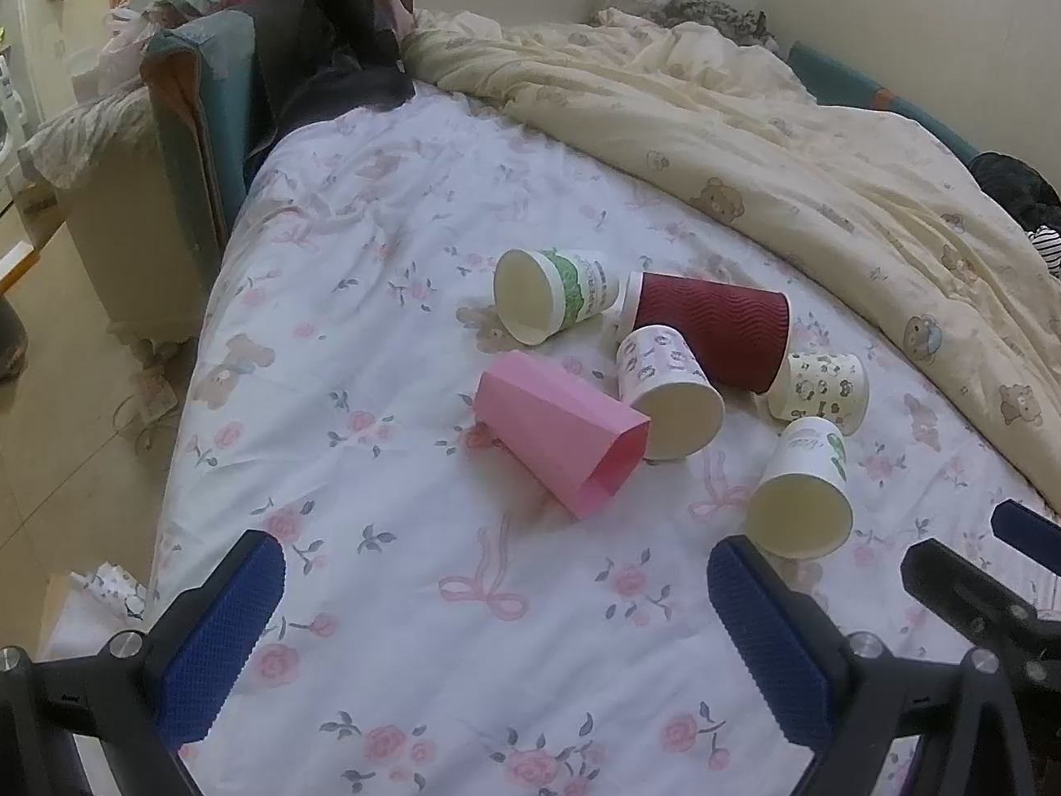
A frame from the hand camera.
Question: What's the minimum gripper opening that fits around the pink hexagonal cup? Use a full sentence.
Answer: The pink hexagonal cup is roughly 2.4 in across.

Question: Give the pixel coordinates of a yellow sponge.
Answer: I don't see a yellow sponge.

